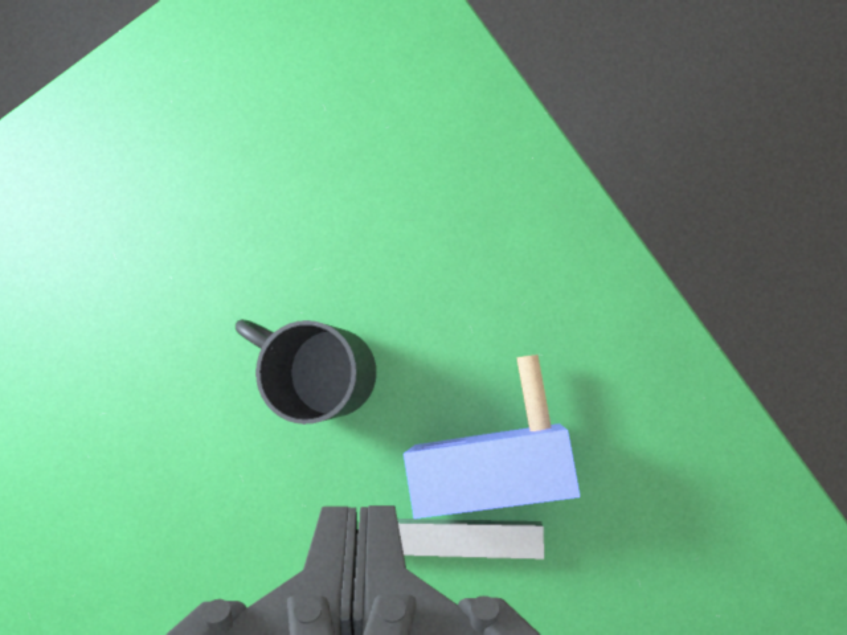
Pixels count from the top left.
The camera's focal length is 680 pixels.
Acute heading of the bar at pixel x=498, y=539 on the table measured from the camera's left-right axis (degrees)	1
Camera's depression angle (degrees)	82
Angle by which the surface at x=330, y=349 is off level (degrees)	0
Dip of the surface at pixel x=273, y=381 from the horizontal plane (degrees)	90
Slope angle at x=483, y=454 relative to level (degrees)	0
